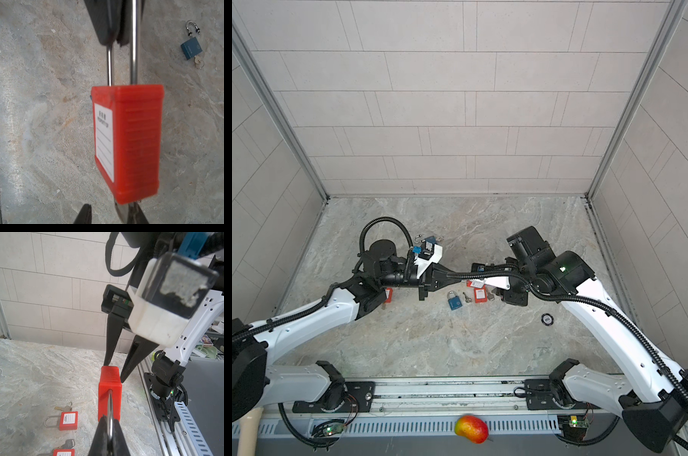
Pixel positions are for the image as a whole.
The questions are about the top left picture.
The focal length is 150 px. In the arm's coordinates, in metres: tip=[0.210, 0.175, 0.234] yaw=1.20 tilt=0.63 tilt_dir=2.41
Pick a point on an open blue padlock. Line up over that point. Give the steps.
Open blue padlock: at (191, 48)
Going straight down, the gripper lands at: (78, 165)
Offset right in the picture ≈ 0.267 m
Offset up in the picture ≈ 0.257 m
Picture right, in the arm's axes = (cos(yaw), sin(yaw)) = (cos(1.20), sin(1.20)) = (0.362, 0.932)
Picture up, in the arm's axes = (-sin(yaw), cos(yaw)) = (-0.932, 0.362)
Move = offset right · picture right + offset up · picture up = 0.267 · (0.362, 0.932) + 0.257 · (-0.932, 0.362) = (-0.143, 0.342) m
Goal = tip + move = (0.210, 0.175) + (-0.143, 0.342) = (0.067, 0.517) m
Distance to move = √((-0.143)² + 0.342²) = 0.371 m
Already lined up (within 0.02 m)? 0.371 ≥ 0.02, so no
